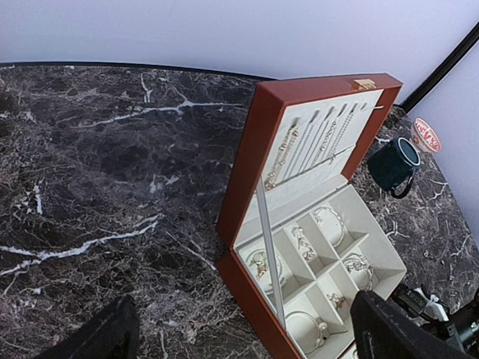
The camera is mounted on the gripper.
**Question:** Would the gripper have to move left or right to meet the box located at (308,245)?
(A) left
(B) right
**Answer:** (B) right

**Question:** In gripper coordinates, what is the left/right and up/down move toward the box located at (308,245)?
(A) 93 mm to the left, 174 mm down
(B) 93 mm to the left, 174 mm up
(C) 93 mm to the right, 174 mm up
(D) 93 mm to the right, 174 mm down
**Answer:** (D) 93 mm to the right, 174 mm down

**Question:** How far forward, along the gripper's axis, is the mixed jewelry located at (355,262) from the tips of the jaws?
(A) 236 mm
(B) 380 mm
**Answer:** (A) 236 mm

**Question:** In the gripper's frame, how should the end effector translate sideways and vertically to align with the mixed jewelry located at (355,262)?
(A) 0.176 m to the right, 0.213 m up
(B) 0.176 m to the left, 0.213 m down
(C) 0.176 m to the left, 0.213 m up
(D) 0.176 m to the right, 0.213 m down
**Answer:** (D) 0.176 m to the right, 0.213 m down

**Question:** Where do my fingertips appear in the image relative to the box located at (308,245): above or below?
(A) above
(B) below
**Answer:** (B) below

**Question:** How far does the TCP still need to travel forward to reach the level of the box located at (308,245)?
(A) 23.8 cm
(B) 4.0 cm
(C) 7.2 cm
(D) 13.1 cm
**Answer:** (A) 23.8 cm

